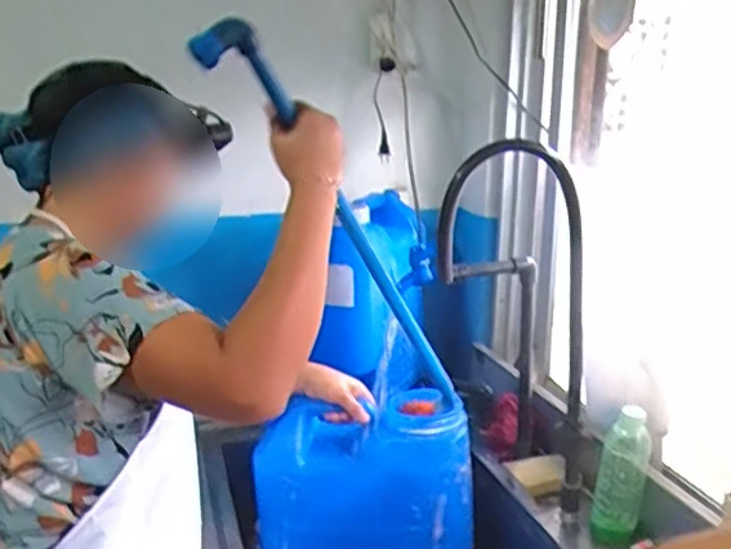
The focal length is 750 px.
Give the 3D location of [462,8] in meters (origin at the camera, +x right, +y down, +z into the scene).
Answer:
(0.192, -0.529, 1.494)

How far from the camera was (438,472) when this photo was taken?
1.05 m

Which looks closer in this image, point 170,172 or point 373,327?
point 170,172

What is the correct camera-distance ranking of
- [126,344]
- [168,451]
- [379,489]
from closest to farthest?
[126,344]
[168,451]
[379,489]

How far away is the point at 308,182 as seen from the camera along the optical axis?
31.01 inches

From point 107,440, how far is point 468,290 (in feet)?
2.73

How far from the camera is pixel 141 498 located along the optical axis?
0.86 meters

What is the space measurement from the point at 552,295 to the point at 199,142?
0.77 metres

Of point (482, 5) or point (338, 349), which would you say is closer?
point (338, 349)

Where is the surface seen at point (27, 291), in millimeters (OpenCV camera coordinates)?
(-341, 18, 768)

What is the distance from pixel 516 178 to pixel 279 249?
0.81 meters

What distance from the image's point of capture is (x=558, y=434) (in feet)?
3.52

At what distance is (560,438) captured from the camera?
107.1 centimetres

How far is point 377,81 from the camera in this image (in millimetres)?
1396

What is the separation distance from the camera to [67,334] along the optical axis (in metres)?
0.75

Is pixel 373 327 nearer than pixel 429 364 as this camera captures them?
No

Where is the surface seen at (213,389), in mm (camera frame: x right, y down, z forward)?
(-159, 120, 790)

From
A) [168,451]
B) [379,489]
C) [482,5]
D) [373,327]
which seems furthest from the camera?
[482,5]

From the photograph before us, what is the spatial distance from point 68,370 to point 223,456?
22.08 inches

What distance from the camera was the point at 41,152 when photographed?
872 millimetres

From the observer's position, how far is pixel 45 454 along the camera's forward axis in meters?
0.81

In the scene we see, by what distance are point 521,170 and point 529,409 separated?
19.25 inches

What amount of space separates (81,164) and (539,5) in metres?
0.93
